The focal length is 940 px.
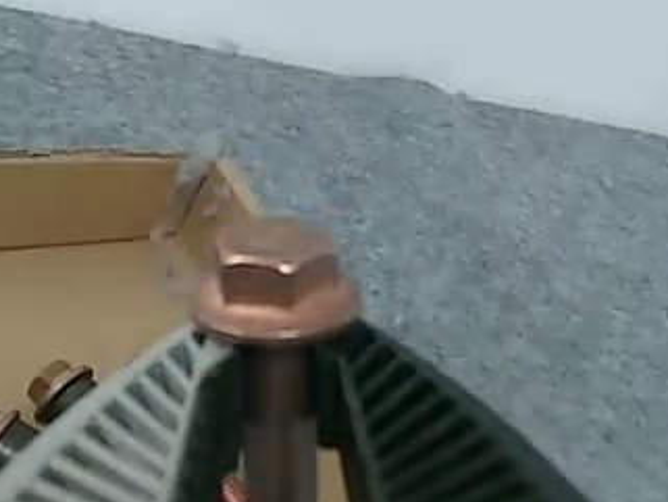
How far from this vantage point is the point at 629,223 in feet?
1.923

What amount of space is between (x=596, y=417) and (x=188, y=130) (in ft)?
0.803

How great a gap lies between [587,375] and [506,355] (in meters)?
0.043

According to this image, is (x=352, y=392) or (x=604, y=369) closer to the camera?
(x=352, y=392)

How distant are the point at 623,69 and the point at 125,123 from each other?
38.2cm

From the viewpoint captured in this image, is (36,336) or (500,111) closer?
(36,336)

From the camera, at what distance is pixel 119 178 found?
1.213ft

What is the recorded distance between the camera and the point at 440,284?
1.539ft

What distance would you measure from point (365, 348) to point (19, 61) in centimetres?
39.4

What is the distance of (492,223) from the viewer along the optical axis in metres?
0.524

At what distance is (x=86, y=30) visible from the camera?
0.509 meters

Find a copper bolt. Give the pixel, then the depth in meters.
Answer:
(277, 305), 0.120 meters

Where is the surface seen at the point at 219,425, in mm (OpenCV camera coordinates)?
(-14, 21, 115)

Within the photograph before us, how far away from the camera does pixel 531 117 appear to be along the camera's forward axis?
64.5cm

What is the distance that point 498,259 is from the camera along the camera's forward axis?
1.639 ft

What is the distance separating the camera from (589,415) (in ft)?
1.416

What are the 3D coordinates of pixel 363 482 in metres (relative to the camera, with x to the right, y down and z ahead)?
(0.003, 0.025, 0.103)

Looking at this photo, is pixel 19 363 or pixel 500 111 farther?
pixel 500 111
